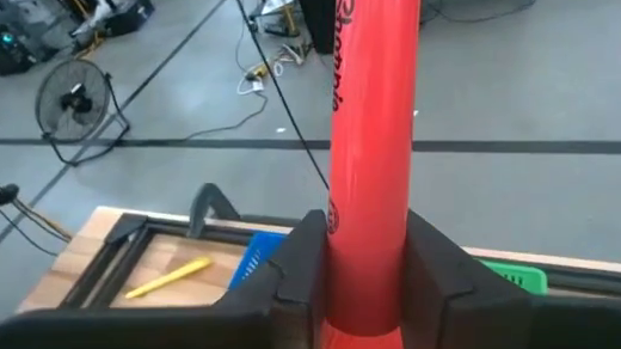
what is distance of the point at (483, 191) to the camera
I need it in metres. 1.55
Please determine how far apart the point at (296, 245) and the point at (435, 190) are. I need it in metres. 1.63
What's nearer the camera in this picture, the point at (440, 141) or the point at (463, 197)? point at (463, 197)
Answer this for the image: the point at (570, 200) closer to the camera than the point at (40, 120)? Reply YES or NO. YES
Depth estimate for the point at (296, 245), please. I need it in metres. 0.08
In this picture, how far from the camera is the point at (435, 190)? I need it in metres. 1.62
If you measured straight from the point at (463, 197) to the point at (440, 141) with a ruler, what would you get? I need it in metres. 0.34
